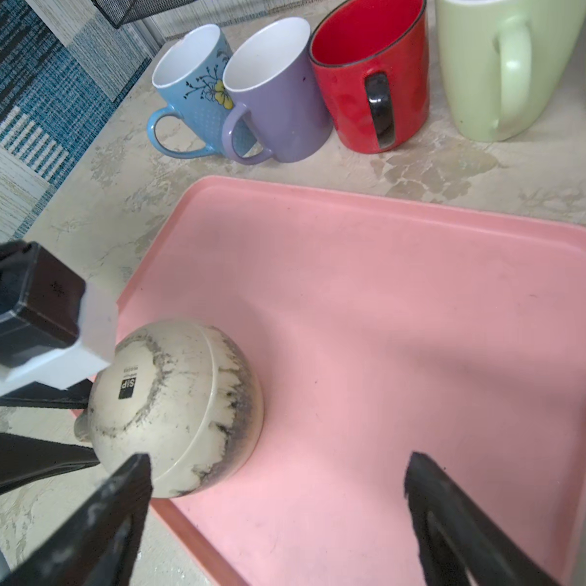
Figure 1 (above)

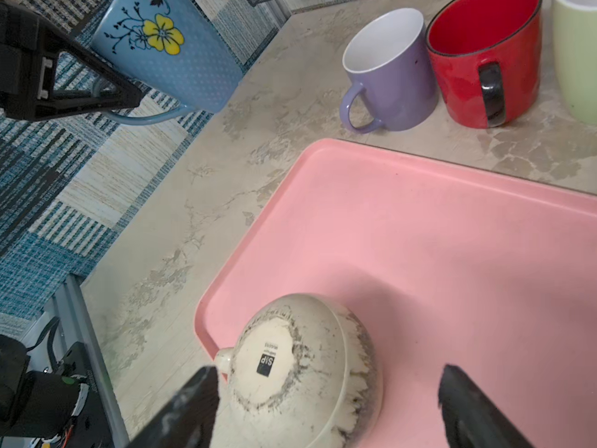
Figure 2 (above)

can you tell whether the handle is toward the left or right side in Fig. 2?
right
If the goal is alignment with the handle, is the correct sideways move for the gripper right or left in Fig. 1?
left
